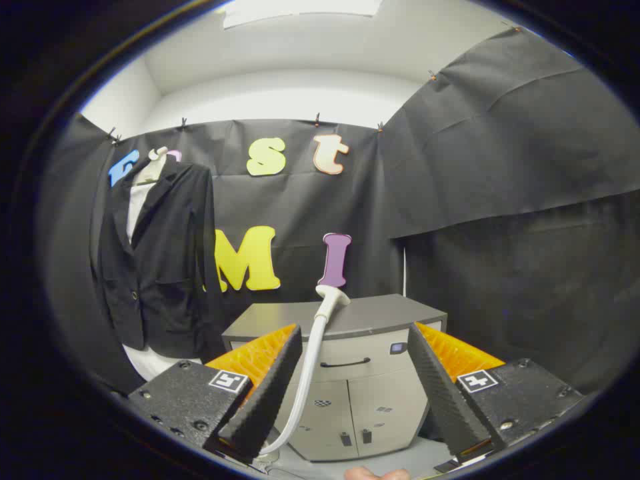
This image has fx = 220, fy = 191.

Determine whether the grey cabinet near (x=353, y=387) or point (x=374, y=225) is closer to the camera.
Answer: grey cabinet near (x=353, y=387)
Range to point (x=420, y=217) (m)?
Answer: 0.750
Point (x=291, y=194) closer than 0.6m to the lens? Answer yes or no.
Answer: no
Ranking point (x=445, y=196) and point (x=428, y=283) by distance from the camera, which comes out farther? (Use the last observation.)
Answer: point (x=428, y=283)
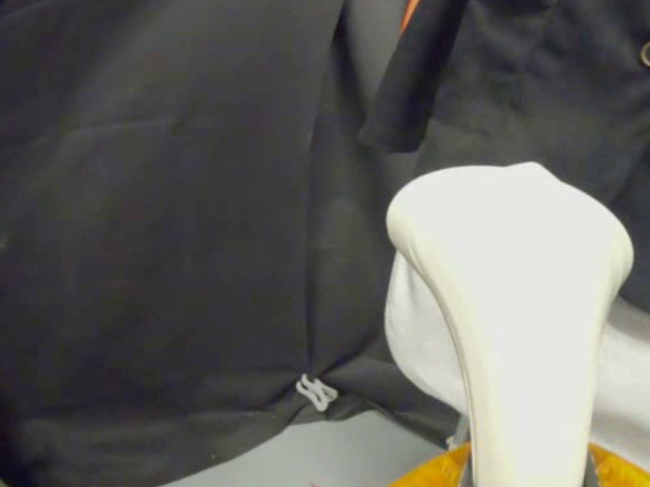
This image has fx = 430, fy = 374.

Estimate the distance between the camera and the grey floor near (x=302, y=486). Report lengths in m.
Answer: 0.976
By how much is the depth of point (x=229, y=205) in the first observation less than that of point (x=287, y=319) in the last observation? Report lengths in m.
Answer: 0.310
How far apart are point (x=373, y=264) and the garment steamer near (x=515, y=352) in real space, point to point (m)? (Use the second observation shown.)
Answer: 1.194
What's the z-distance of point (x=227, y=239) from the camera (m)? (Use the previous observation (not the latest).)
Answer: 0.906
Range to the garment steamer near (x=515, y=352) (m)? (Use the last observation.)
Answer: 0.109
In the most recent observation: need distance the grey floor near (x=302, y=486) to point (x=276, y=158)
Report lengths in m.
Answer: 0.929
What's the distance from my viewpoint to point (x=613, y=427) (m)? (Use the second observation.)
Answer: 0.258
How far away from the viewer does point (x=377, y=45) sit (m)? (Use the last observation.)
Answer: 0.868
